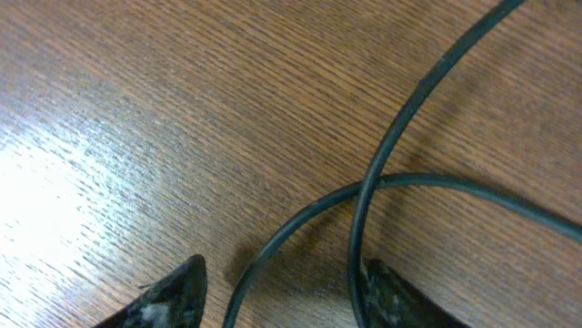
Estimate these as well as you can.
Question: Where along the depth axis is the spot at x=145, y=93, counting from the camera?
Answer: It's roughly 0.110 m from the lens.

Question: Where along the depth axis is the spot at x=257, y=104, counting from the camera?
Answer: It's roughly 0.105 m from the lens.

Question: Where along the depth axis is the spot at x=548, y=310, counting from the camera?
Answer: It's roughly 0.093 m from the lens.

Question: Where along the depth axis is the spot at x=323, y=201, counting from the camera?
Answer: It's roughly 0.099 m from the lens.

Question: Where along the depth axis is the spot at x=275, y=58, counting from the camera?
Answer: It's roughly 0.105 m from the lens.

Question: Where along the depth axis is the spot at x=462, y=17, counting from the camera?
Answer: It's roughly 0.099 m from the lens.

